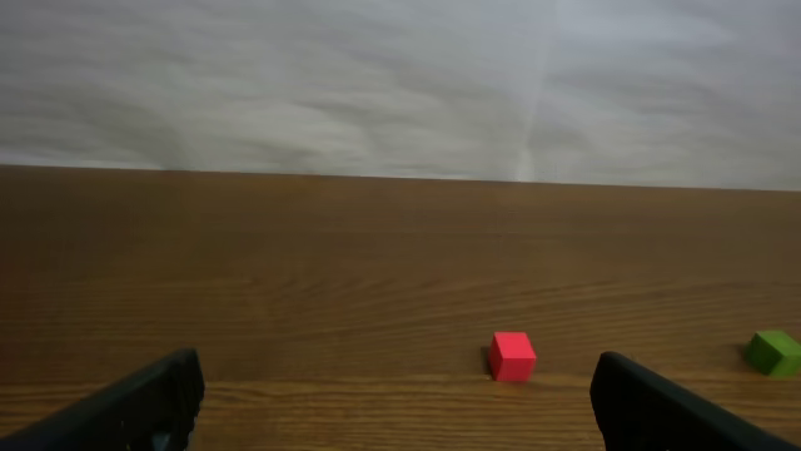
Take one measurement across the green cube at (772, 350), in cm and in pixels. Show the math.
Real size ≈ 3.7 cm
Endpoints: (772, 331), (772, 376)
Size in the image = 376 - 331 = 45 px
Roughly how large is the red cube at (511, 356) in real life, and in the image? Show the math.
Real size ≈ 3.7 cm
Endpoints: (511, 332), (511, 381)
Size in the image = 381 - 332 = 49 px
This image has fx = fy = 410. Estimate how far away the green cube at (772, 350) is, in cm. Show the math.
Distance from the camera = focal length * real size / size in the image = 410 * 3.7 / 45 = 33.7 cm
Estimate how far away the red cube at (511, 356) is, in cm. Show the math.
Distance from the camera = focal length * real size / size in the image = 410 * 3.7 / 49 = 31.0 cm
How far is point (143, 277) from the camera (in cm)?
39.4
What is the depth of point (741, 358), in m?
0.35
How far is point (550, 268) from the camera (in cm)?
45.6
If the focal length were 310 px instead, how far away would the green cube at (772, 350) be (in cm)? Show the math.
Distance from the camera = focal length * real size / size in the image = 310 * 3.7 / 45 = 25.5 cm
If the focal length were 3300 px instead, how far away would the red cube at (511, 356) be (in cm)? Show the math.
Distance from the camera = focal length * real size / size in the image = 3300 * 3.7 / 49 = 249.2 cm
